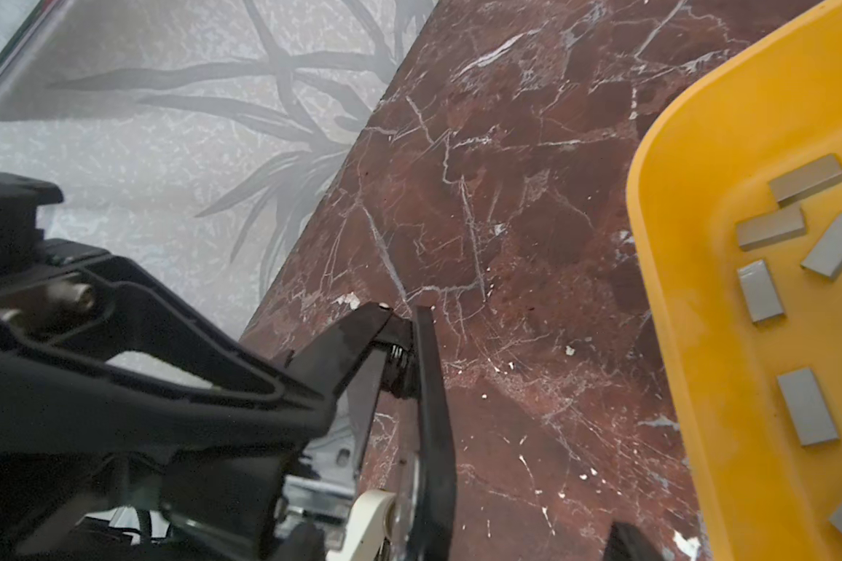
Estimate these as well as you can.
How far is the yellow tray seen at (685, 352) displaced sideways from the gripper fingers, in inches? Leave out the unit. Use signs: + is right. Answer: +3.3
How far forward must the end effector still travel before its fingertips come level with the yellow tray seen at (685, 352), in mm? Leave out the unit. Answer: 82
